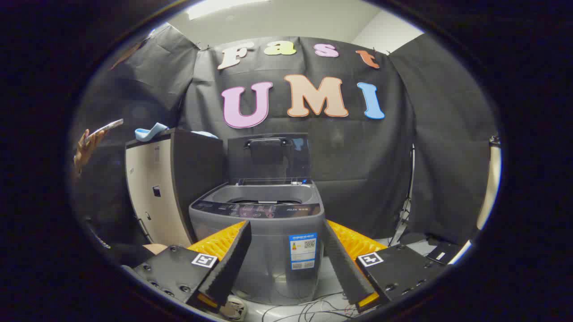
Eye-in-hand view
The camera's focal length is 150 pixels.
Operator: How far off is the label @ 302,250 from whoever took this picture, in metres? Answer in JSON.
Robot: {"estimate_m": 0.271}
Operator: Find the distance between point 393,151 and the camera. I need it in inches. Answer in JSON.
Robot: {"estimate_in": 29.1}
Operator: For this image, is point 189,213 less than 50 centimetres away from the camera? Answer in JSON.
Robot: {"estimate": true}
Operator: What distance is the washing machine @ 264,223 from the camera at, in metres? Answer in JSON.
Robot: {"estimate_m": 0.262}
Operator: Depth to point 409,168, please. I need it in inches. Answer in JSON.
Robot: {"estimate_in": 30.5}
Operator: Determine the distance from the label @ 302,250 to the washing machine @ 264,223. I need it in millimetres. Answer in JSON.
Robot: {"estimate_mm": 114}
